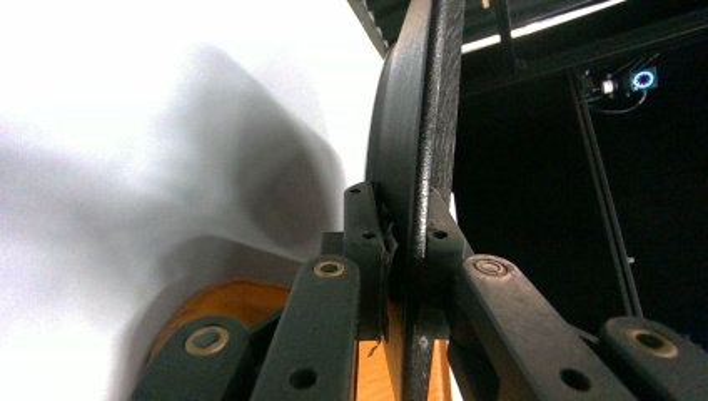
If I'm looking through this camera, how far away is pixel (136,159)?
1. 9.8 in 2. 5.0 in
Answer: 2
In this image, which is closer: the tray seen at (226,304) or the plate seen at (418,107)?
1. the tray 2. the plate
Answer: 2
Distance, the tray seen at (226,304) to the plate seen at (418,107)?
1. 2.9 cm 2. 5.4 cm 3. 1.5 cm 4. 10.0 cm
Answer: 4
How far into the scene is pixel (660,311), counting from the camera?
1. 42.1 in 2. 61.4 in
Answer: 1
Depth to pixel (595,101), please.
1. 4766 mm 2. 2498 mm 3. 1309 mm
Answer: 3
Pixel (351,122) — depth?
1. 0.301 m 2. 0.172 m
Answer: 1
